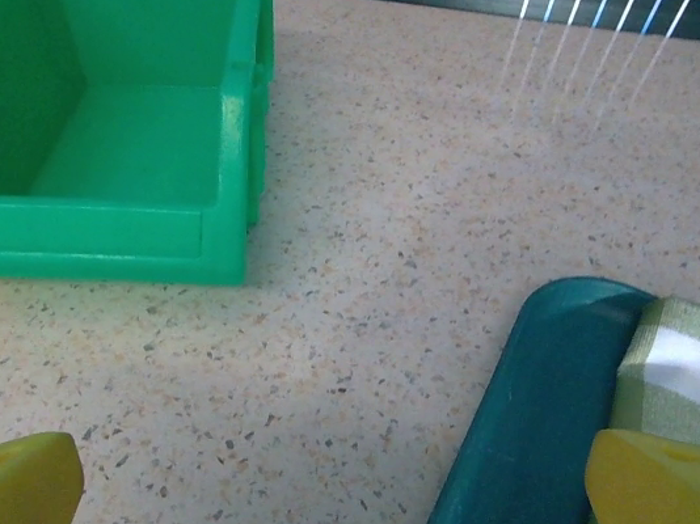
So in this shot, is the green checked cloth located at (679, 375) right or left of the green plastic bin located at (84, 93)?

Right

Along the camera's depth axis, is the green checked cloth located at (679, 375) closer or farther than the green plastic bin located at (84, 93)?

Closer

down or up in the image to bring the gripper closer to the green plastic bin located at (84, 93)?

Up

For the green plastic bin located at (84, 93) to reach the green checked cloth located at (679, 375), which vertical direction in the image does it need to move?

Down

